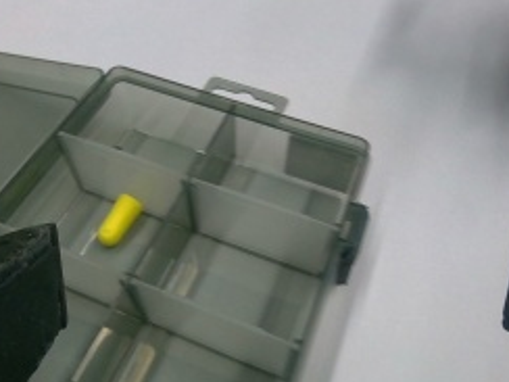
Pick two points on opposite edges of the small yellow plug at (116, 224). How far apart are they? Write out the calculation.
True size ≈ 2.5 cm
Endpoints: (103, 245), (133, 199)
Size in the image = √((133 - 103)² + (245 - 199)²) = 55 px
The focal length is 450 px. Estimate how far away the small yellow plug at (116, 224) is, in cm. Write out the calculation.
Distance from the camera = focal length · true size / size in the image = 450 · 2.5 / 55 = 20.5 cm
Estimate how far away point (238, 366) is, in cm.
18.5
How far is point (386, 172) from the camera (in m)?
0.245
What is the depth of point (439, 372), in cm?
18.7
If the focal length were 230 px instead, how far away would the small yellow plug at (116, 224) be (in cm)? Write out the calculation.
Distance from the camera = focal length · true size / size in the image = 230 · 2.5 / 55 = 10.5 cm
